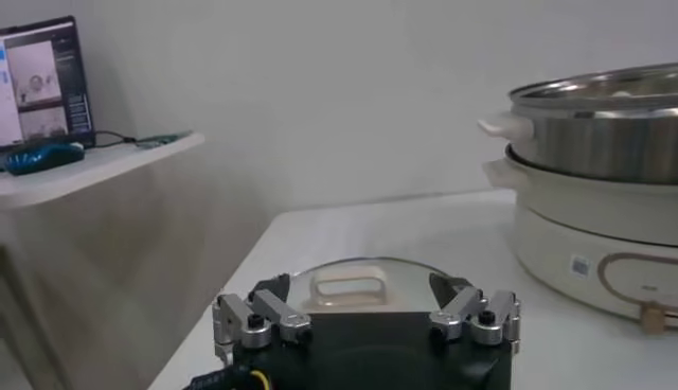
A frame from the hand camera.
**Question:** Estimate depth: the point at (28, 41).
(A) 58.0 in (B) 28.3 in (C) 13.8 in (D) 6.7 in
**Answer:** (B)

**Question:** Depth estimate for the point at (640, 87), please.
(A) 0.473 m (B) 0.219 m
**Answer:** (A)

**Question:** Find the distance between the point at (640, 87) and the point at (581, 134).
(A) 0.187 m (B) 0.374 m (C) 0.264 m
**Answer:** (C)

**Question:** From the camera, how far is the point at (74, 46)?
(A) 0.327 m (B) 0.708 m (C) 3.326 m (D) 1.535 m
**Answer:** (B)

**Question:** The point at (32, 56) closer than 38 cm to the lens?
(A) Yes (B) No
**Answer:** (B)

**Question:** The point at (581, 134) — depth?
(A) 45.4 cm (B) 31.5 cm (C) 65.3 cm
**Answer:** (B)

